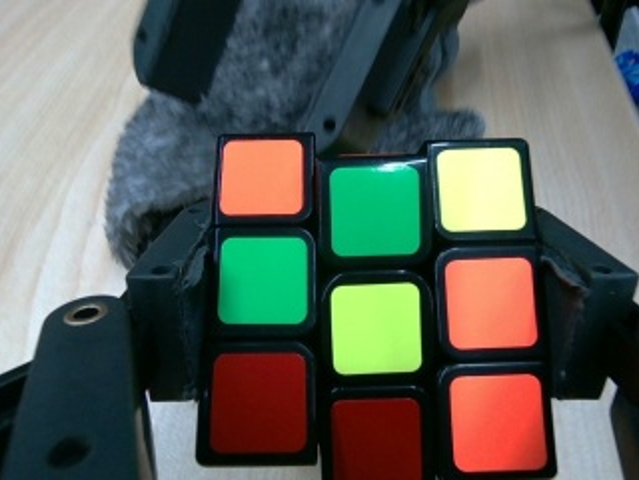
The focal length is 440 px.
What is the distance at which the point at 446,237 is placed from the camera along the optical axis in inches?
2.75

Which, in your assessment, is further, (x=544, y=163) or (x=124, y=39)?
(x=124, y=39)

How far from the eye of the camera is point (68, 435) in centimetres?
4.3

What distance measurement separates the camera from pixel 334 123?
0.093 metres

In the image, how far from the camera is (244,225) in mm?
70

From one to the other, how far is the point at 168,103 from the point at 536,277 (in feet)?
0.497

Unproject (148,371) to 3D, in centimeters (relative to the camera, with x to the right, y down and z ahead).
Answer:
(-2.5, 1.9, 6.5)

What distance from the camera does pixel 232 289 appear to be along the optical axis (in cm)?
6.8

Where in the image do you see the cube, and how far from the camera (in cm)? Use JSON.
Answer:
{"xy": [376, 301], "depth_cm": 6.7}

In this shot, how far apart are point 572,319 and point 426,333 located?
21 millimetres

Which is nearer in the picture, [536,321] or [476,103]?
[536,321]

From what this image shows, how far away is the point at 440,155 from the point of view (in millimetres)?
72

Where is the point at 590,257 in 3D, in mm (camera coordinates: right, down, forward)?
(41, 3, 64)

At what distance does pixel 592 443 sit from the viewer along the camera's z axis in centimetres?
12.0

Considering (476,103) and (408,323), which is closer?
(408,323)

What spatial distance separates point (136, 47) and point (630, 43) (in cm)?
164.8

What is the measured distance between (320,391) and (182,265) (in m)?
0.028

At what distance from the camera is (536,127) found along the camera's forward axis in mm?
194
